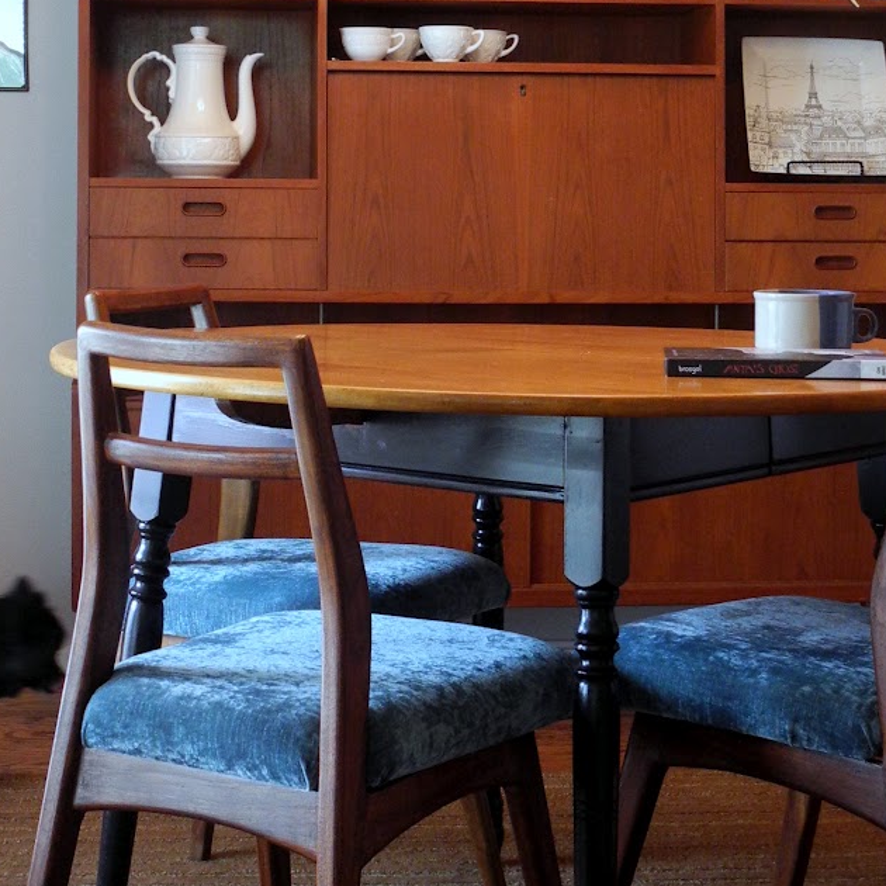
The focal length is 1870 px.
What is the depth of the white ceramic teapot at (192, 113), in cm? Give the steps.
Edge pixels: (194, 25), (194, 176)
True span ≈ 29.7 cm
Apparent span = 176 - 25 = 151 px
Distance from the camera = focal length × true span / apparent span = 1870 × 29.7 / 151 = 367.8 cm
